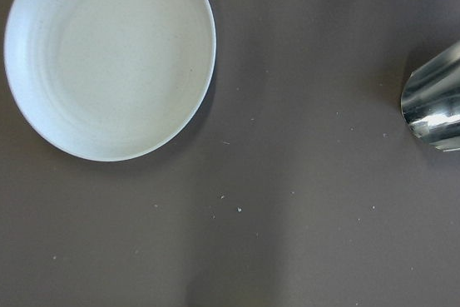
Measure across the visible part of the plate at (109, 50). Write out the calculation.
Actual span: about 20.4 cm
Opposite edges: (4, 54), (215, 54)
Span in the image = 215 - 4 = 211 px
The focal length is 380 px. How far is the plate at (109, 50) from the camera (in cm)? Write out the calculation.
Depth = focal length * actual span / span in the image = 380 * 20.4 / 211 = 36.7 cm
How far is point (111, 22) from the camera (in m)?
0.364
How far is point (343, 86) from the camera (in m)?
0.337
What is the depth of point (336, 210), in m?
0.343
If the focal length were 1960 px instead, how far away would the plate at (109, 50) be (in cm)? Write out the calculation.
Depth = focal length * actual span / span in the image = 1960 * 20.4 / 211 = 189.5 cm
